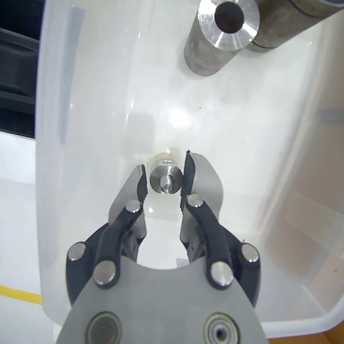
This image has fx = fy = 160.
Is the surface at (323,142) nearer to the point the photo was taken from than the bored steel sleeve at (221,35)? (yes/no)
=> no
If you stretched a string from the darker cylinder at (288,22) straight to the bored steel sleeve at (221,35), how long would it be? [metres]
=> 0.049m
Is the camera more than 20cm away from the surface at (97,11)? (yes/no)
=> no
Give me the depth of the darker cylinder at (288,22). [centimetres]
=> 8.6cm
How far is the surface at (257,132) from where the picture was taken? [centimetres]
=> 15.3cm
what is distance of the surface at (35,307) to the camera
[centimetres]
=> 93.5cm
